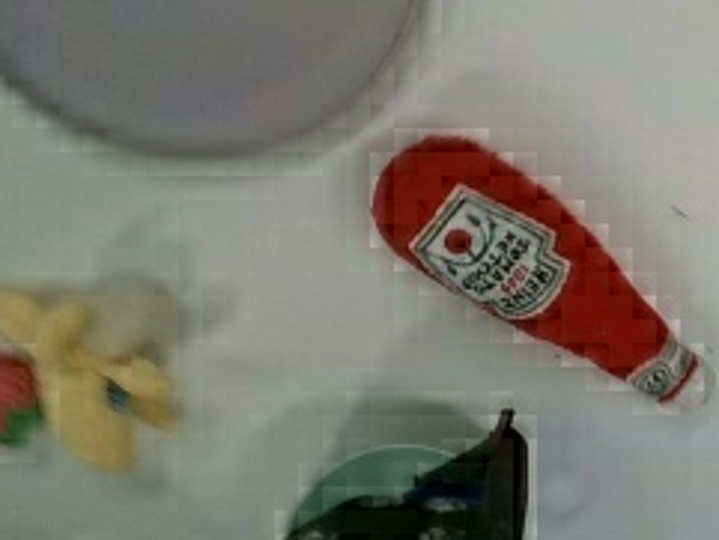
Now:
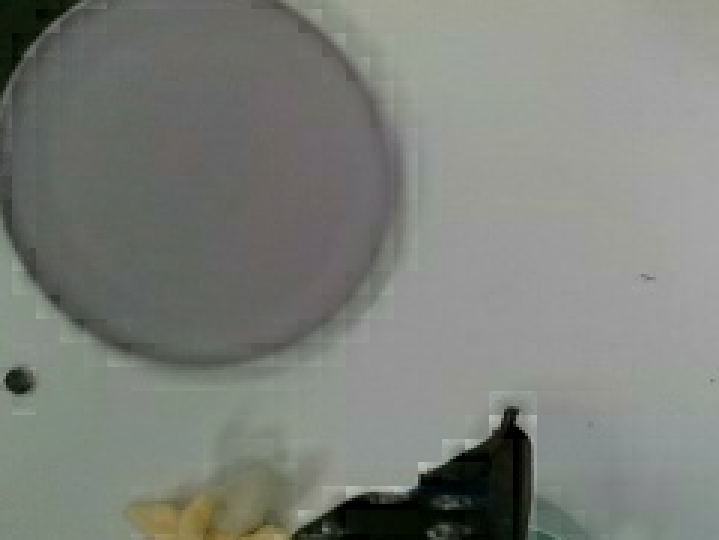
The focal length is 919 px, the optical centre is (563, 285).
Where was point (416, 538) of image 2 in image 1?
on the gripper
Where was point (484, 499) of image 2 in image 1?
on the gripper
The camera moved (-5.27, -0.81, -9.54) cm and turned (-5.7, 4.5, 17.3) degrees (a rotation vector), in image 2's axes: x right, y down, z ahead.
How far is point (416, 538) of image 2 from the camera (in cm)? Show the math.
Match in image 1: it moves with the camera, so can't triangulate
Depth by eye ≈ 11.2 cm
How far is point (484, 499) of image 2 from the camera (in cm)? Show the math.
Match in image 1: it moves with the camera, so can't triangulate
Depth by eye ≈ 12.4 cm
